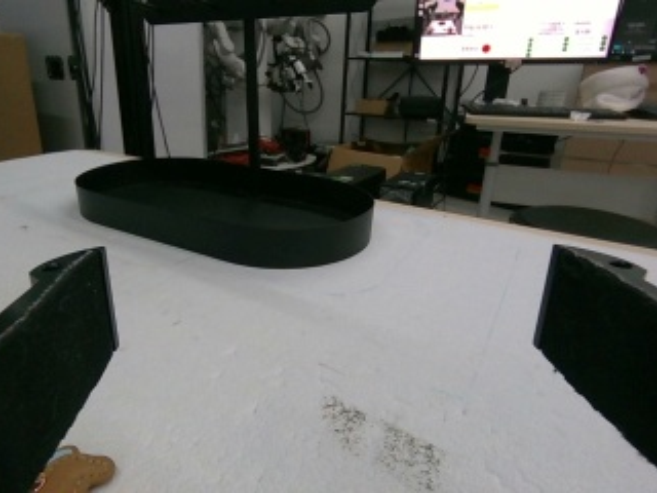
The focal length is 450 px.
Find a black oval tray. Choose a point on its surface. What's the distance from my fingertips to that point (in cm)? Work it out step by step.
Where the fingertips would meet: pixel (311, 272), depth ~ 11.2 cm
Black oval tray: pixel (220, 204), depth ~ 44.5 cm
Forward = object depth - fingertip depth = 44.5 - 11.2 = 33.3 cm
Right of the fingertips ~ -6.4 cm
Down from the fingertips ~ -4.8 cm
Total distance = sqrt(forward**2 + right**2 + down**2) = sqrt(33.3**2 + (-6.4)**2 + (-4.8)**2) = 34.2 cm
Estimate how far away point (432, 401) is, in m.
0.186
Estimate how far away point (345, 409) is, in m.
0.182
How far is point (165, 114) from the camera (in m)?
2.231
